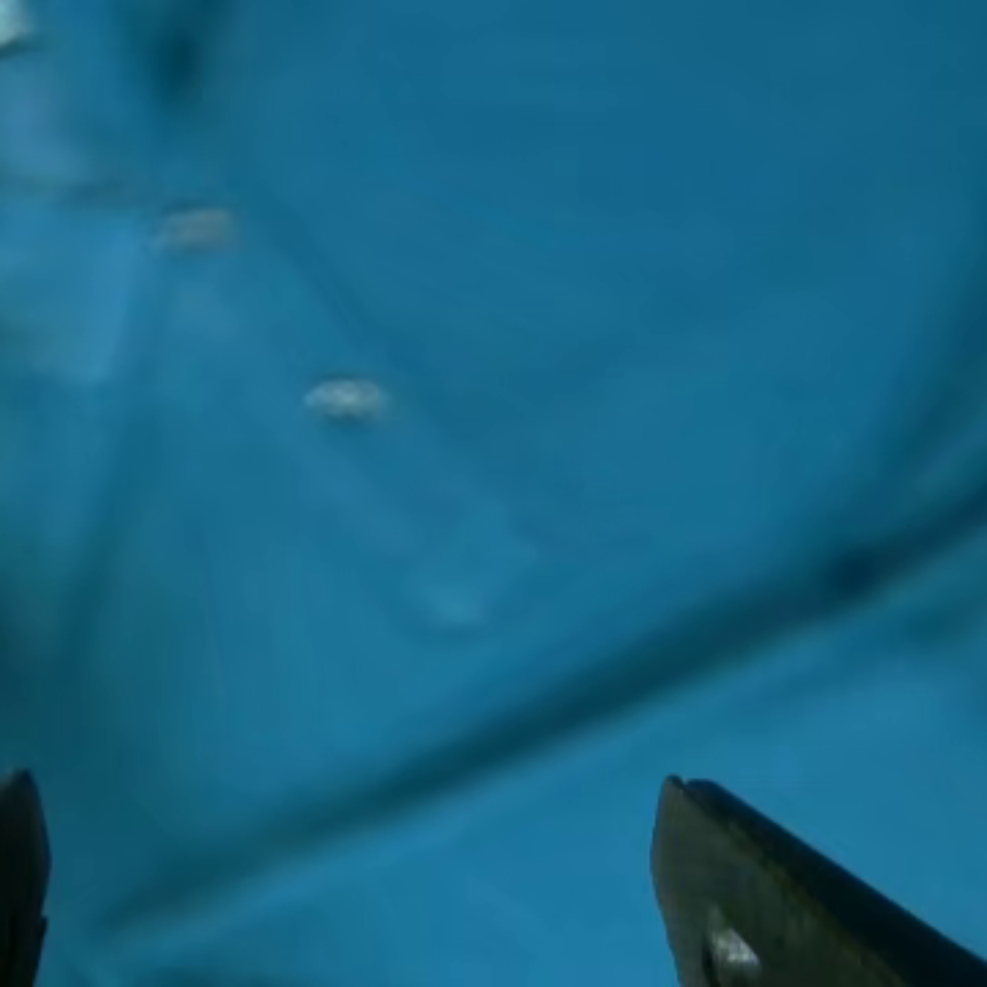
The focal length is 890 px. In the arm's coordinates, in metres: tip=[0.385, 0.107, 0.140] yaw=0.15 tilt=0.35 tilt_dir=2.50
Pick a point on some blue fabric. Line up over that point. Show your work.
Blue fabric: pixel (771, 270)
Going straight down, the gripper lands at: (511, 522)
Gap right in the image ≈ 0.059 m
Gap up in the image ≈ 0.065 m
Image right, in the arm's axes = (cos(yaw), sin(yaw)) = (cos(0.15), sin(0.15)) = (0.989, 0.149)
Image up, in the arm's axes = (-sin(yaw), cos(yaw)) = (-0.149, 0.989)
Move = gap right * image right + gap up * image up = 0.059 * (0.989, 0.149) + 0.065 * (-0.149, 0.989) = (0.049, 0.073) m
Goal = tip + move = (0.385, 0.107) + (0.049, 0.073) = (0.434, 0.180) m
Distance to move = sqrt(0.049^2 + 0.073^2) = 0.088 m
Lined up already (within 0.02 m)? 0.088 >= 0.02, so no
